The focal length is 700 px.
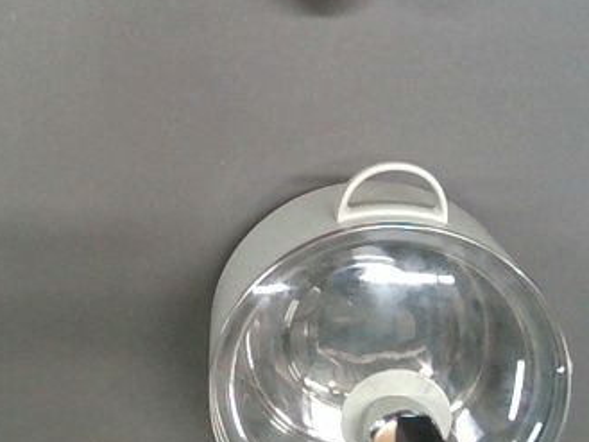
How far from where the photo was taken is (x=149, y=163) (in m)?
0.555

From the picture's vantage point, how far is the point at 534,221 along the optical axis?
591 millimetres

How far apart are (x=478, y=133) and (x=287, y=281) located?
198mm

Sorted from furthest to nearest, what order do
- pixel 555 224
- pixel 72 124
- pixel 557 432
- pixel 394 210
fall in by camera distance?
1. pixel 555 224
2. pixel 72 124
3. pixel 557 432
4. pixel 394 210

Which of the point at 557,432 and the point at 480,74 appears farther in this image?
the point at 480,74

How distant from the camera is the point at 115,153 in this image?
0.551m

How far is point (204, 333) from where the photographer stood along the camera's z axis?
59.8 centimetres

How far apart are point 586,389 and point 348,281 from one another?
24.2 cm

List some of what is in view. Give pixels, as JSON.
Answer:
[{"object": "pot", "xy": [391, 371]}]

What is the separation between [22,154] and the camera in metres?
0.545

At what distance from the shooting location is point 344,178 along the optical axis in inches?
22.48

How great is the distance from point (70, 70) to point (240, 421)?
0.297m

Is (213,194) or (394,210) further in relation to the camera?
(213,194)

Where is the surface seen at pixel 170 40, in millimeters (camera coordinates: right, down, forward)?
(-97, -142, 531)

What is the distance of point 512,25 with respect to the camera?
549 mm

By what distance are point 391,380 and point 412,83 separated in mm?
240

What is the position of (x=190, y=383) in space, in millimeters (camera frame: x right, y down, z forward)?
(-92, 143, 609)

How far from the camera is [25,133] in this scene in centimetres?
54.1
